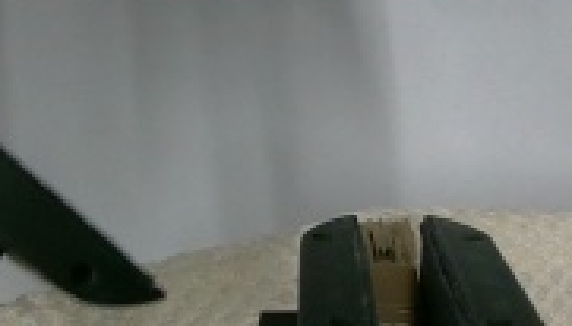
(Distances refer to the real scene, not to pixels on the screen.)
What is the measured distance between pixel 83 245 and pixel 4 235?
13 millimetres

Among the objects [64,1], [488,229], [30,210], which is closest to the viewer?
[30,210]

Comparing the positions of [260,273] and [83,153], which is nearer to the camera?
[260,273]

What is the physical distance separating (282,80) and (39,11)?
0.202 feet

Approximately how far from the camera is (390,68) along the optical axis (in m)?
0.16

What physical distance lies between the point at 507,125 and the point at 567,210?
0.02 m

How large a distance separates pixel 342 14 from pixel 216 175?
0.05m

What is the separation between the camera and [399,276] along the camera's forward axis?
0.302 feet

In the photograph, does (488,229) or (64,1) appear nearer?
(488,229)

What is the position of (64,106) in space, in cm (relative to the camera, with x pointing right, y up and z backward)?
(-5.1, 1.3, -16.6)

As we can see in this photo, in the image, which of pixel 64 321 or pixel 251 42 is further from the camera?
pixel 251 42

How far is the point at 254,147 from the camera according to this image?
0.16 metres

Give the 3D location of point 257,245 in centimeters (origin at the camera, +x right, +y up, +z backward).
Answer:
(-0.6, -1.7, -14.4)

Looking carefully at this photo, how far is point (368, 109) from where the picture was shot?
15.7 centimetres

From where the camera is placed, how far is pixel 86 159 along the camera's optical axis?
162 mm

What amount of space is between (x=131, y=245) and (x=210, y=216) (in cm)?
1.9

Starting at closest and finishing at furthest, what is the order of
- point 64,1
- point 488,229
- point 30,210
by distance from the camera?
1. point 30,210
2. point 488,229
3. point 64,1

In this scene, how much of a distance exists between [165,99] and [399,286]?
0.294 ft

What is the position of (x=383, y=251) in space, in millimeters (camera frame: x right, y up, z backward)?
(14, -13, -96)

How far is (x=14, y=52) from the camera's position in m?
0.17

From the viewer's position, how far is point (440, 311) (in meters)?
0.08

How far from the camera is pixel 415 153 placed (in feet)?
0.50

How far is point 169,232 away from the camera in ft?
0.51
